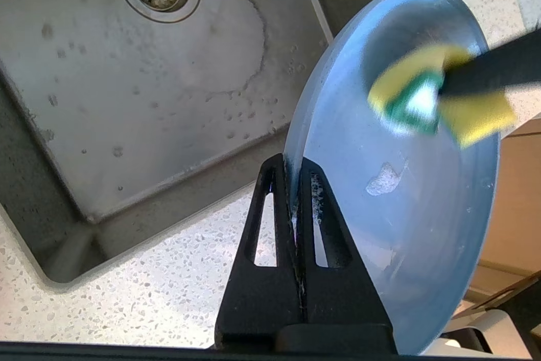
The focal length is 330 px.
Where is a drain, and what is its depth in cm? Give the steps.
Position in the image: (164, 7)
Edges: (132, 7), (196, 7)
Size in the image = 196 − 132 = 64 px
True size ≈ 9.2 cm
Depth = focal length × true size ÷ size in the image = 330 × 9.2 ÷ 64 = 47.4 cm
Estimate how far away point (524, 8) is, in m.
0.449
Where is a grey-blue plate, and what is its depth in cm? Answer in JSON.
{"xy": [414, 185], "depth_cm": 21.9}
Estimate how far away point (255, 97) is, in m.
0.534
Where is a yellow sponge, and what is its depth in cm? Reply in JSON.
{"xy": [475, 114], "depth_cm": 16.9}
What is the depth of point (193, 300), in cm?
28.2
